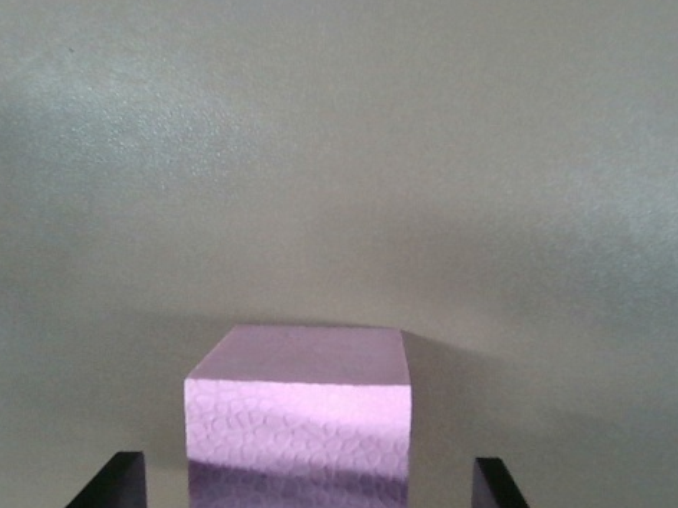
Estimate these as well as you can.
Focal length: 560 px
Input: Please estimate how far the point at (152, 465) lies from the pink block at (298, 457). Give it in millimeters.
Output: 97
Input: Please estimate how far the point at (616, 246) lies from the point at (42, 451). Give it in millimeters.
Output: 228
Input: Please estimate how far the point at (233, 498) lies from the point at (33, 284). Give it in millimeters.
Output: 118
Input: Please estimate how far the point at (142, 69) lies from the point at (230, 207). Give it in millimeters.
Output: 56
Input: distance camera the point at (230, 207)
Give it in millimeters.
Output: 198
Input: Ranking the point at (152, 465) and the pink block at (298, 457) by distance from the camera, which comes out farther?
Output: point at (152, 465)
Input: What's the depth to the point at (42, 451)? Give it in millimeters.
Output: 214
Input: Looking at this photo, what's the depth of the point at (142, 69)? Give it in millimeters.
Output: 195
